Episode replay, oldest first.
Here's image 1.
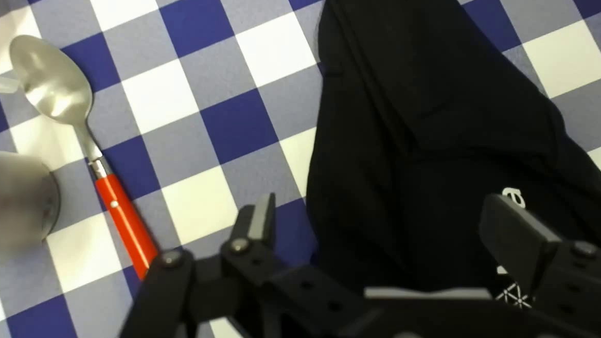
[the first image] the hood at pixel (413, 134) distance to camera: 0.21 m.
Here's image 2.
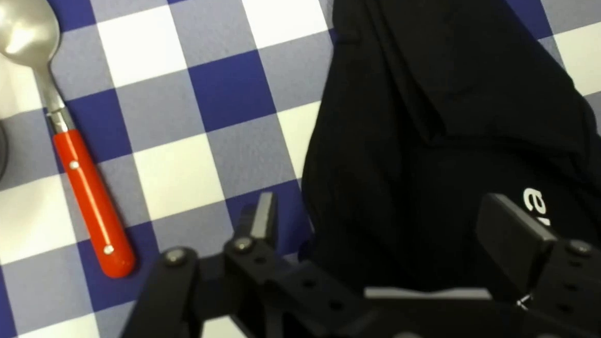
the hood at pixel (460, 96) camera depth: 0.18 m.
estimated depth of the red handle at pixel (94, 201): 0.20 m.
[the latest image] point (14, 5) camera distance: 0.21 m.
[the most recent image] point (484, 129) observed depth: 0.18 m.
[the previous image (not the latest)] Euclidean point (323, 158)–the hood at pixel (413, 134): 0.06 m.
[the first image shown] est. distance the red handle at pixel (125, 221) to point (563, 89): 0.29 m.
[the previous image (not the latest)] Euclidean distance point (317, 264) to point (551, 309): 0.16 m.
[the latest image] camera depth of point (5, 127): 0.22 m.
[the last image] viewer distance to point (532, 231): 0.13 m.
